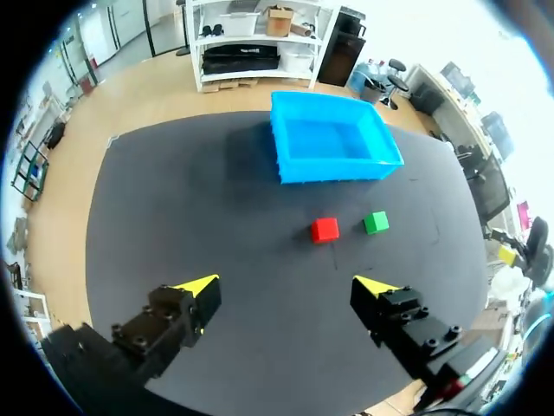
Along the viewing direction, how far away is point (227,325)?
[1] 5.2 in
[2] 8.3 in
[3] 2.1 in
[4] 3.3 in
2
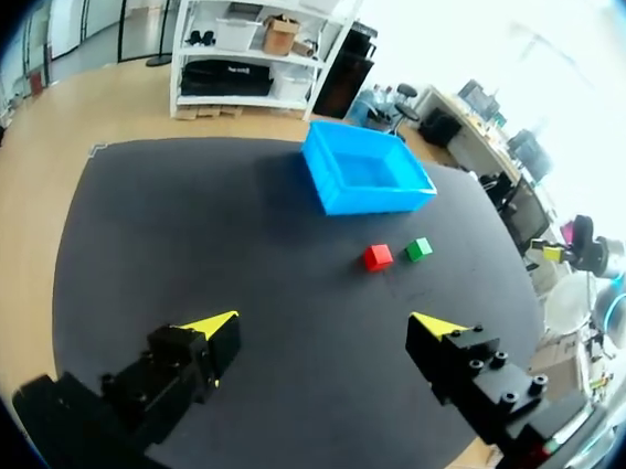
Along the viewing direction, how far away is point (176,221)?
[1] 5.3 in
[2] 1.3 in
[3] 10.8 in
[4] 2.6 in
3
